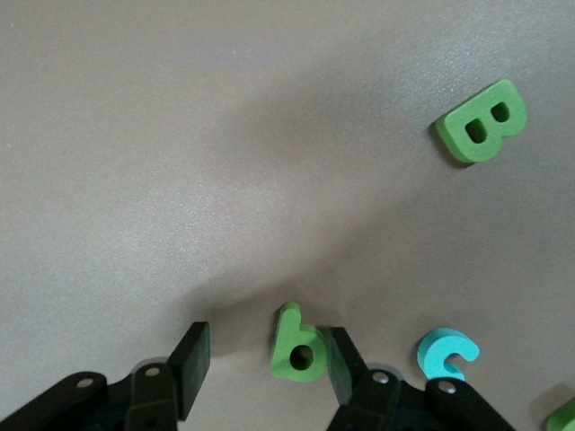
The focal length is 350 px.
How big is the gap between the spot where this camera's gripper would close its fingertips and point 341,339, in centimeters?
4.1

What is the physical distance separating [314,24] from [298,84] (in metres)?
0.03

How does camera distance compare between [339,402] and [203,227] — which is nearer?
[339,402]

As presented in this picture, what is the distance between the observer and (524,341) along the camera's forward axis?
0.16 metres

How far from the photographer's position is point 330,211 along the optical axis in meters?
0.15

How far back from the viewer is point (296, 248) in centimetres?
15.4

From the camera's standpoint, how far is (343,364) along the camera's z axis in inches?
4.82

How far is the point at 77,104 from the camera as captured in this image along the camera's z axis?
0.15 m

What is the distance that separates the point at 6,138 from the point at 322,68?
0.14 metres

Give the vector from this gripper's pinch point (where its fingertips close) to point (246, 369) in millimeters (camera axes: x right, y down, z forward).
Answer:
(-10, 7, -4)

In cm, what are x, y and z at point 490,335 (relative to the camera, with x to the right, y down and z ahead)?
(9.2, 5.3, 15.8)

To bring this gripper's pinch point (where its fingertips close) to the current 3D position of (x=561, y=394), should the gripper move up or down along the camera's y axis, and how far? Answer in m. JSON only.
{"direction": "down", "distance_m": 0.019}

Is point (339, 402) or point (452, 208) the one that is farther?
point (452, 208)

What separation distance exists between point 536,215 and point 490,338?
59 mm

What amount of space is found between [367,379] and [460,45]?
0.14 metres

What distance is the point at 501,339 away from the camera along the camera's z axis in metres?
0.16

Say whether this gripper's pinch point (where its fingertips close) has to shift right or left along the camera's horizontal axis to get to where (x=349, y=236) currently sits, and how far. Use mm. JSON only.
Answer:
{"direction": "right", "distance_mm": 36}

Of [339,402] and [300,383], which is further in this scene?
[300,383]

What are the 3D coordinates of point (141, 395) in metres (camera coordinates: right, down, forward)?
(-0.042, 0.050, 0.099)

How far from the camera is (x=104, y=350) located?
0.16 meters

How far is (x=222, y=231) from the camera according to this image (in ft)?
0.50

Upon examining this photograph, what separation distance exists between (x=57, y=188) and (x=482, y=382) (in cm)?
21.1

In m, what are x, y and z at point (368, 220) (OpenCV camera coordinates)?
(0.034, 0.000, 0.152)

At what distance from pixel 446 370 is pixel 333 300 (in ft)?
0.19

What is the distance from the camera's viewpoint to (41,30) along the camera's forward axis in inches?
5.66
